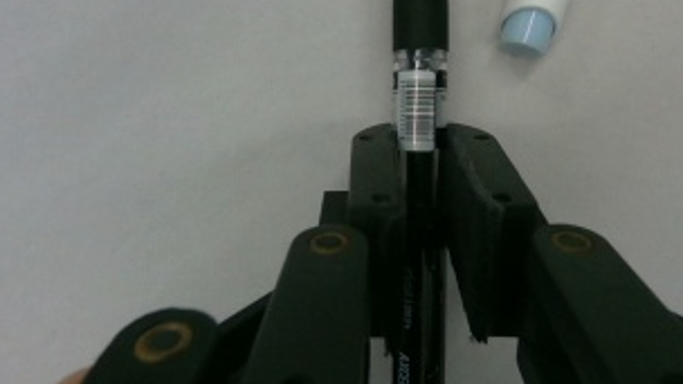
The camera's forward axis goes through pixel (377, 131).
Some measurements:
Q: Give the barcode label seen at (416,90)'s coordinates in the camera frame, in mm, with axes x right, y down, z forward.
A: (7, -7, 87)
